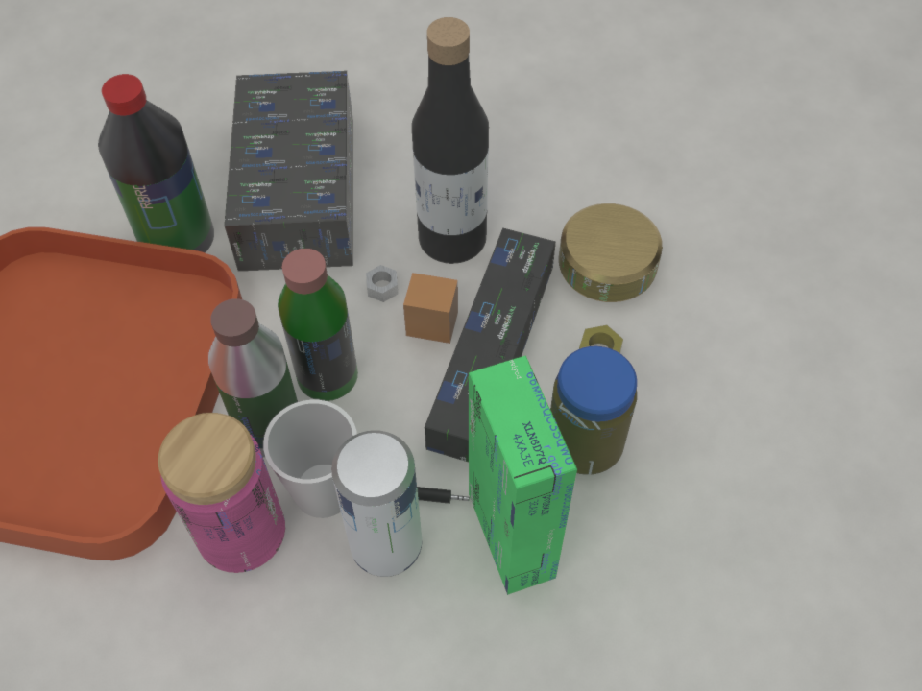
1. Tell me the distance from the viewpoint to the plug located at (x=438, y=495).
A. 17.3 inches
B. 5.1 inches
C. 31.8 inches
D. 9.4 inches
C. 31.8 inches
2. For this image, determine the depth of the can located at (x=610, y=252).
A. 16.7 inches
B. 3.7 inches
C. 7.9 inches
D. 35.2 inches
D. 35.2 inches
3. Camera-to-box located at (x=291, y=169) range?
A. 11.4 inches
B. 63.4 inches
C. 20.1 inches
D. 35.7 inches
D. 35.7 inches
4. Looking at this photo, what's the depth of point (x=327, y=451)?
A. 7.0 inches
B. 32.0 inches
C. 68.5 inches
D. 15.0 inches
B. 32.0 inches
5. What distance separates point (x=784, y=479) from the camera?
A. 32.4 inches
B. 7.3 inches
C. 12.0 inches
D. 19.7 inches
A. 32.4 inches
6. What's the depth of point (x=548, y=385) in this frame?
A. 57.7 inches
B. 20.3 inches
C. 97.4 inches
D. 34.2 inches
D. 34.2 inches
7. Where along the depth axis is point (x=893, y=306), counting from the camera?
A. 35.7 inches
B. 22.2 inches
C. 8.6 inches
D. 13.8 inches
A. 35.7 inches
